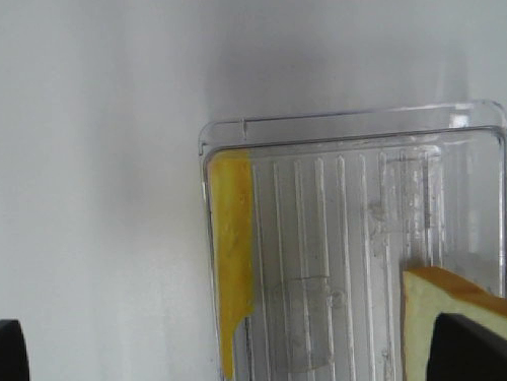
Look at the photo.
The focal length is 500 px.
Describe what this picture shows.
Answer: A clear plastic container with a ribbed base sits on a pale surface, holding a long yellow-orange piece along its left side and a pale yellow piece with a brownish edge at the lower right, with dark gripper tips at the bottom corners.
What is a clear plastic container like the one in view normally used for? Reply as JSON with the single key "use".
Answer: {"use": "holding or storing items"}
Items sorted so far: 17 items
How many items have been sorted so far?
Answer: 17 items
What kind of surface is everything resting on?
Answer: A plain, pale grey surface
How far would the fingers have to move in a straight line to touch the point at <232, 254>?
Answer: 124mm
